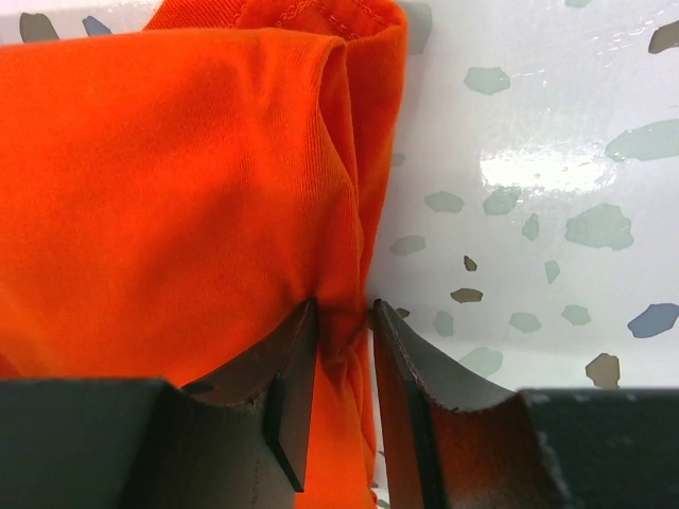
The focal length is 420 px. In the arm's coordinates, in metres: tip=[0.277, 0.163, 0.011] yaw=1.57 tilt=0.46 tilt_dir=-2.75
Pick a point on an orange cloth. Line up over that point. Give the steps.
Orange cloth: pixel (194, 174)
Going straight down, the gripper lands at: (344, 311)
Offset right in the image ~ -0.039 m
Offset up in the image ~ 0.052 m
Image right, in the arm's axes = (cos(yaw), sin(yaw)) = (cos(1.57), sin(1.57)) = (0.001, 1.000)
Image up, in the arm's axes = (-sin(yaw), cos(yaw)) = (-1.000, 0.001)
Move = offset right * image right + offset up * image up = -0.039 * (0.001, 1.000) + 0.052 * (-1.000, 0.001) = (-0.052, -0.039) m
Goal = tip + move = (0.277, 0.163) + (-0.052, -0.039) = (0.225, 0.124) m
Distance to move = sqrt((-0.052)**2 + (-0.039)**2) = 0.065 m
Lined up before moving (within 0.02 m)? 0.065 >= 0.02, so no
